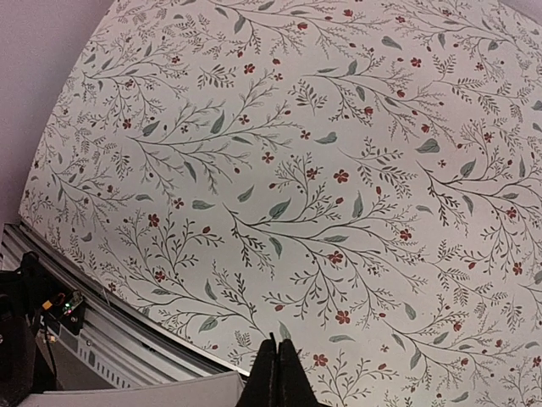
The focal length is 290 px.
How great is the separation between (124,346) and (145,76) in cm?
42.7

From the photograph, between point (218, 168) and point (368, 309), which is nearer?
point (368, 309)

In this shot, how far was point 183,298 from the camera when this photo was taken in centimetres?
35.7

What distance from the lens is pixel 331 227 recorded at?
0.334m

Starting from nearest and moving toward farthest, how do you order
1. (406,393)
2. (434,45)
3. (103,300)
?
1. (406,393)
2. (434,45)
3. (103,300)

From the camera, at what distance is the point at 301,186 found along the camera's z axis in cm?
34.6

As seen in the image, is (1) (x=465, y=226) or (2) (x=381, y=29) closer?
(1) (x=465, y=226)

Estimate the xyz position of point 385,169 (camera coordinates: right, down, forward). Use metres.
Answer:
(0.137, -0.039, 0.330)

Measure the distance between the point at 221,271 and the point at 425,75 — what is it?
0.377m

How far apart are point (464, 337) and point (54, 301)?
0.621 metres

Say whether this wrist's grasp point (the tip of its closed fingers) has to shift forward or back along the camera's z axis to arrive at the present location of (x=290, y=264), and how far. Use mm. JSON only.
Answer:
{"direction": "forward", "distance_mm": 244}

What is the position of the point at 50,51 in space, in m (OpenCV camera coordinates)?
(-0.462, -0.313, 0.421)

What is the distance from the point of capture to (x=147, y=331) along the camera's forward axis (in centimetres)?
36.2

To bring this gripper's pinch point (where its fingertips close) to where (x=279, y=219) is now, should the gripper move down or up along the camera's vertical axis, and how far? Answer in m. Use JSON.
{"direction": "up", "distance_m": 0.031}

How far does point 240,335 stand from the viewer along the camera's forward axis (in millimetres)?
338

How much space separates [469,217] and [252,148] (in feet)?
0.954

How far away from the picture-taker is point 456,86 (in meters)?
0.322

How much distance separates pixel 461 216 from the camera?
1.005 feet

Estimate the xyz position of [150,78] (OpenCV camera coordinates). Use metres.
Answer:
(-0.195, -0.197, 0.407)

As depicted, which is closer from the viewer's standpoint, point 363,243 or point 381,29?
point 363,243

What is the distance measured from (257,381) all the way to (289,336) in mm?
287

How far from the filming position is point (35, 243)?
0.420 meters

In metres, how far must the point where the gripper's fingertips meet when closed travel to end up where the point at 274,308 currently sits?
0.254

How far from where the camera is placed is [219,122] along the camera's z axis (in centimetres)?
37.4

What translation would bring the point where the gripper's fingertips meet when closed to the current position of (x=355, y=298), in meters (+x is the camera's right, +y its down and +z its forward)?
(0.097, 0.063, 0.226)

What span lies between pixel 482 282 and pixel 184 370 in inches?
16.41

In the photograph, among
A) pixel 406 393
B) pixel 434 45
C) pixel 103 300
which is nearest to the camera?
pixel 406 393
